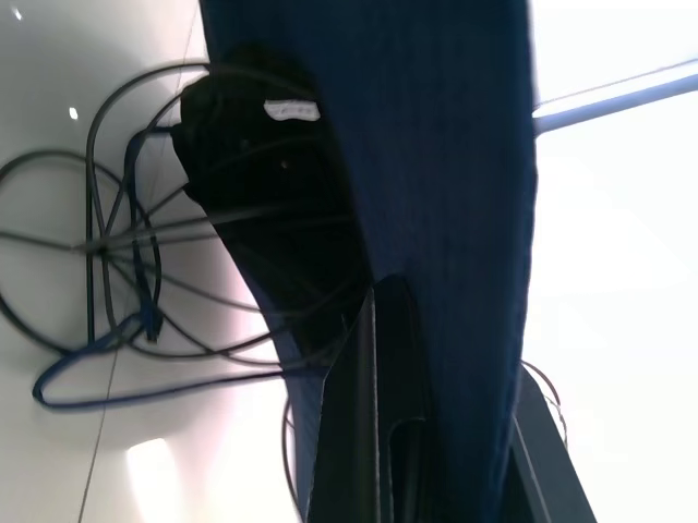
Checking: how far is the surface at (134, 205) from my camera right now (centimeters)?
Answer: roughly 30.6 cm
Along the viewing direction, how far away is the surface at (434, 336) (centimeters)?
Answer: roughly 7.0 cm
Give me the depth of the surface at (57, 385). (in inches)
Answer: roughly 8.9 in
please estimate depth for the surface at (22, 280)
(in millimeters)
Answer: roughly 222 mm
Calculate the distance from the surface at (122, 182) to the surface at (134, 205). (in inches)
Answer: roughly 0.7 in
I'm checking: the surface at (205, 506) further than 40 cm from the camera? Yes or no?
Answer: no
